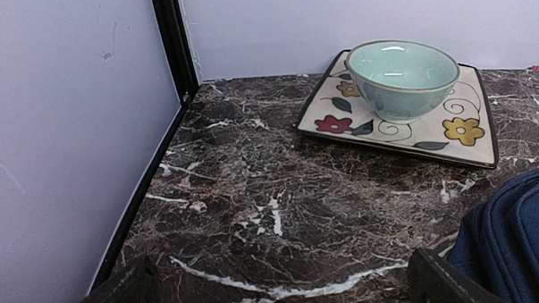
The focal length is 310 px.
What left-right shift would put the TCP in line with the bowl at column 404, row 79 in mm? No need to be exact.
Probably 139 millimetres right.
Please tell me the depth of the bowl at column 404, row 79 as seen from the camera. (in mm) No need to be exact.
Approximately 327 millimetres.
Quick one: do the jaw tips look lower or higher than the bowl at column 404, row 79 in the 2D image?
In the 2D image, the jaw tips appear lower than the bowl at column 404, row 79.
